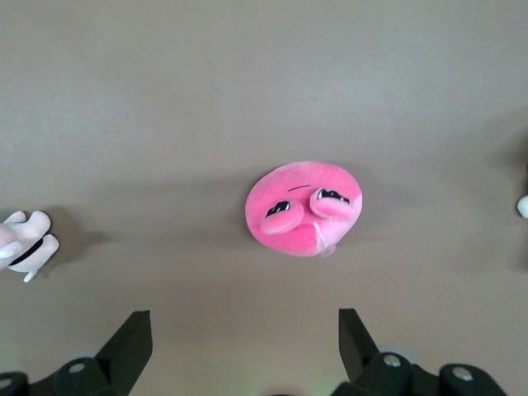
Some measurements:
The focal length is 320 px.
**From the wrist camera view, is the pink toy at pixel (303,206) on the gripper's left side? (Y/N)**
N

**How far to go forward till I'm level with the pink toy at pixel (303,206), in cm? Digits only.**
28.2

